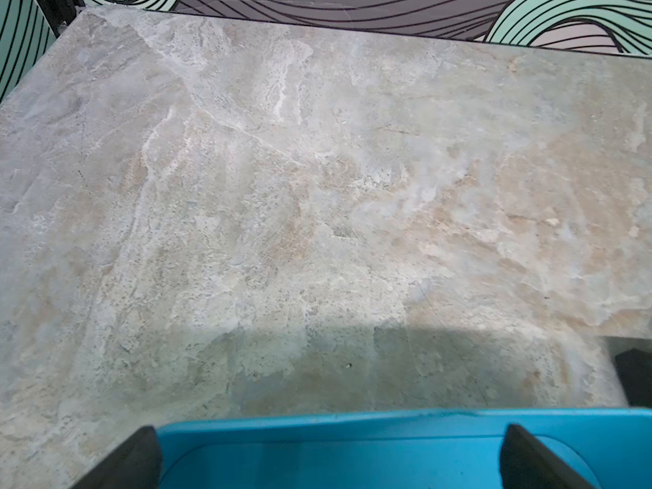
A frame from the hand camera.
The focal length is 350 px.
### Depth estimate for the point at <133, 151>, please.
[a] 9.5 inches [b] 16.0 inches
a

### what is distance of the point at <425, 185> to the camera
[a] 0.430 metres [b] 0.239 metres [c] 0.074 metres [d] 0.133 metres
b

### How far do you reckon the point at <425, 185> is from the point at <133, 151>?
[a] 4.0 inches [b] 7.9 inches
b

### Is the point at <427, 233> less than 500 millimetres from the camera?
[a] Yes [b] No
a

